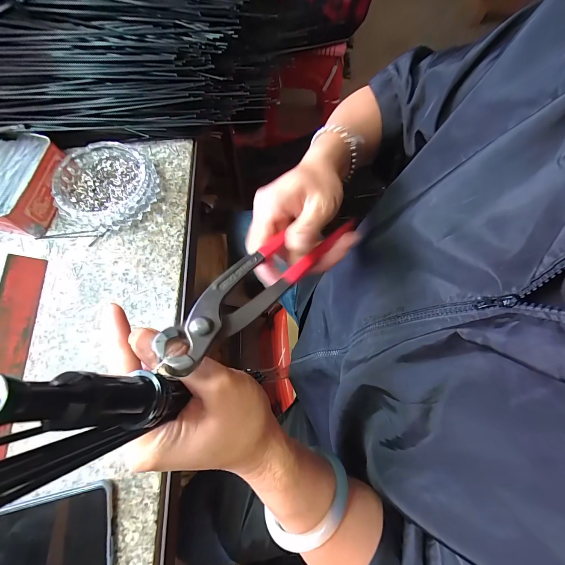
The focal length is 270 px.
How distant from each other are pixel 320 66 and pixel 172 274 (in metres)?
0.949

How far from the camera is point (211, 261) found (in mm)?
1007

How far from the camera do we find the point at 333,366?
0.353m

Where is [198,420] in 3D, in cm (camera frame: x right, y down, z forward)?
(-4.4, 7.2, 14.2)

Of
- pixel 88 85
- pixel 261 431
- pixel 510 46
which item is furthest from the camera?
pixel 88 85

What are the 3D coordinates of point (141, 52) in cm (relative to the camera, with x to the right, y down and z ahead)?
(-17.8, -29.0, 34.0)

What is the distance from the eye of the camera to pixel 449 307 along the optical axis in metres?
0.196

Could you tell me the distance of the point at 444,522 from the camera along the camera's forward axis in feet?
0.535

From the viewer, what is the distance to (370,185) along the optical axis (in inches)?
14.24

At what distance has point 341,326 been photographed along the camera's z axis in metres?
0.359

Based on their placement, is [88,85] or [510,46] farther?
[88,85]

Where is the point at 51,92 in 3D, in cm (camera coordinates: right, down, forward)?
(-28.7, -23.5, 33.5)

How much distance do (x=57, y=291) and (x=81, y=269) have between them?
0.119 ft

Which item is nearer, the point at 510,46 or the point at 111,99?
the point at 510,46

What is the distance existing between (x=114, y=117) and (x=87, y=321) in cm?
26.7

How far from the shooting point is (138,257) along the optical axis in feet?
1.128

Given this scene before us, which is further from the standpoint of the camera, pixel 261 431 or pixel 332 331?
pixel 332 331

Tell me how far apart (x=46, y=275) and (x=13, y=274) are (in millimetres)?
29

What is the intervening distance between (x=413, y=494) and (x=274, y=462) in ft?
0.344

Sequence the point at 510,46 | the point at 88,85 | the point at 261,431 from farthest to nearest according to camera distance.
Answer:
1. the point at 88,85
2. the point at 510,46
3. the point at 261,431

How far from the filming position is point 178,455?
13.8 cm

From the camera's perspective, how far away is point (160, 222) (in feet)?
1.185

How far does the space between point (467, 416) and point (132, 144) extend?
501 millimetres
